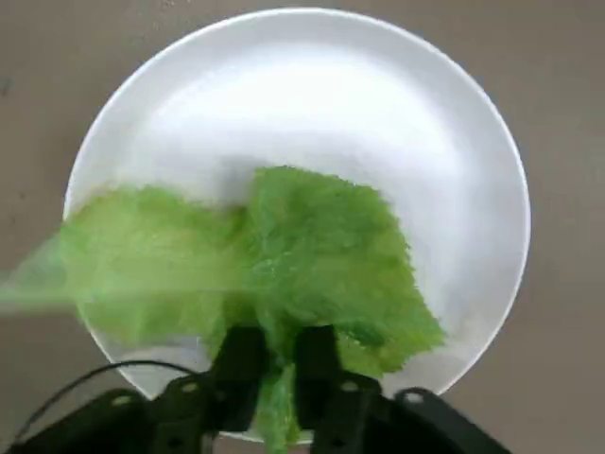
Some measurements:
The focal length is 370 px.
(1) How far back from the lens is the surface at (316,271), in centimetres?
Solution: 13.6 cm
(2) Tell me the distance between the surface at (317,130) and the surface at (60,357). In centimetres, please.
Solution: 15.9 cm
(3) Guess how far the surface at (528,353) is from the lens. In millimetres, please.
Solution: 191 mm
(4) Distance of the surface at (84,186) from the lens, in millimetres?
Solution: 131 mm
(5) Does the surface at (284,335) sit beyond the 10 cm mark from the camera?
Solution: yep
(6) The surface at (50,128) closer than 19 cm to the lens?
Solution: yep
